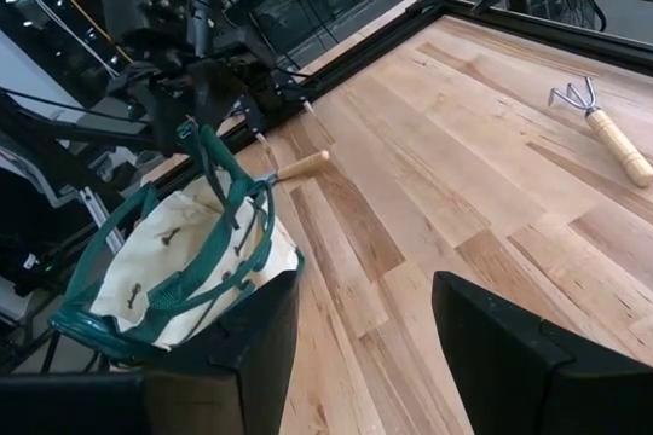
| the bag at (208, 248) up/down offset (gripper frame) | Down by 8.0 cm. |
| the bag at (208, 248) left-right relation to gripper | Left. |
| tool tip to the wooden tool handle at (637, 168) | 33.9 cm. |
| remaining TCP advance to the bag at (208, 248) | 19.6 cm. |
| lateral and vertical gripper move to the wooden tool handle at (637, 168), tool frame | Right by 24.8 cm / down by 2.1 cm. |
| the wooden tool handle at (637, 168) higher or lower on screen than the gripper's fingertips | Higher. |
